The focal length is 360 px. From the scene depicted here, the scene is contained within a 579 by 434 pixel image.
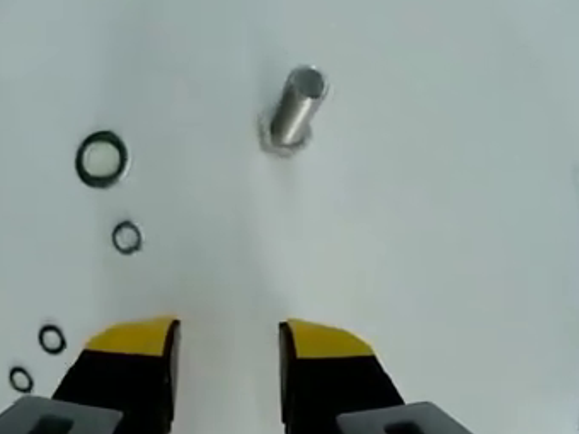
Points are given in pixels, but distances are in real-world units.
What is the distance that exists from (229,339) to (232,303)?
2.1 centimetres

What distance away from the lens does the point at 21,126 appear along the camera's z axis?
0.593ft

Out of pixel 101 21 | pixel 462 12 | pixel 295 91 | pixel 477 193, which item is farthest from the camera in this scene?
pixel 462 12

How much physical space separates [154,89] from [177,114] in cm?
2.4

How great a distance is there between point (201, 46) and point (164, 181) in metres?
0.094

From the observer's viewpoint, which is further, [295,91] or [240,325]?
[240,325]

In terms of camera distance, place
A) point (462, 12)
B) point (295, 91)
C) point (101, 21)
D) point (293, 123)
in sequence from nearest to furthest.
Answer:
point (295, 91) → point (293, 123) → point (101, 21) → point (462, 12)

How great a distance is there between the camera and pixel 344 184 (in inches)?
8.68

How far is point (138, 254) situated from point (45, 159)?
86mm

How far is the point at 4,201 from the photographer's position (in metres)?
0.173

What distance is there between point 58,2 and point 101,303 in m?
0.223

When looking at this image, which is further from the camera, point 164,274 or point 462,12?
point 462,12

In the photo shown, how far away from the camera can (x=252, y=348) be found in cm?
19.7

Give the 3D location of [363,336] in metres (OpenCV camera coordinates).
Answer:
(0.047, 0.073, 0.211)

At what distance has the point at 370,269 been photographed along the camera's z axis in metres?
0.217

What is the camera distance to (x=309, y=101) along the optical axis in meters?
0.155

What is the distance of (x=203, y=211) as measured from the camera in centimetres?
20.0

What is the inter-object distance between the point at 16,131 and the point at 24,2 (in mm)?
118

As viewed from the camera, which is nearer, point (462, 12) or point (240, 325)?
point (240, 325)

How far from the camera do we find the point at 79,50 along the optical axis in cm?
19.5

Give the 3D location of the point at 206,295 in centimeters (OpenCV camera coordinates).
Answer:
(-4.4, 4.4, 19.5)

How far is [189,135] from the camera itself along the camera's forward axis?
0.204 m

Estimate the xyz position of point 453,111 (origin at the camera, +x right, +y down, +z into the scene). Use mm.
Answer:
(129, -74, 248)
